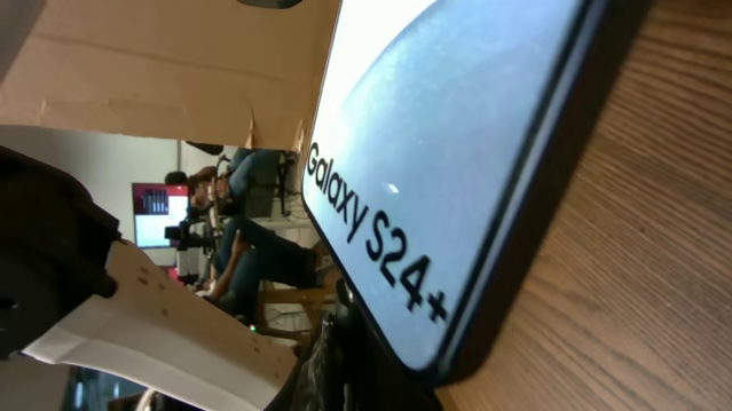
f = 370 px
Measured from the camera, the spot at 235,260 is 1944mm away.
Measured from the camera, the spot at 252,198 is 3200mm away.
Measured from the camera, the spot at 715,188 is 188mm away.
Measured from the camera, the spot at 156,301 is 215mm away.
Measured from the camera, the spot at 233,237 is 2084mm away.
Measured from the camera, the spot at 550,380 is 266mm away.
